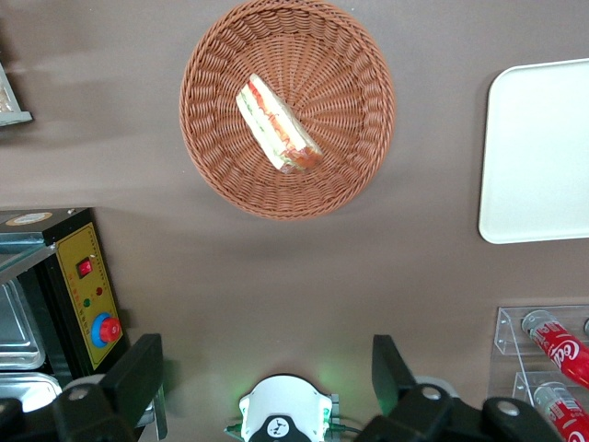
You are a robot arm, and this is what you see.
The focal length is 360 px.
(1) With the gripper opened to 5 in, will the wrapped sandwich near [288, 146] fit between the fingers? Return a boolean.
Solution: True
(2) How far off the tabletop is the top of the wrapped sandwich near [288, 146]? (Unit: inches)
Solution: 4.9
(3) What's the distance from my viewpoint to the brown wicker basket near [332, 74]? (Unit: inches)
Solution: 19.6
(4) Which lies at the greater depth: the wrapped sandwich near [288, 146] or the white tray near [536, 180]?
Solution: white tray
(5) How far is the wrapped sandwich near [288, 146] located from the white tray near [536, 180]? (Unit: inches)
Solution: 15.6
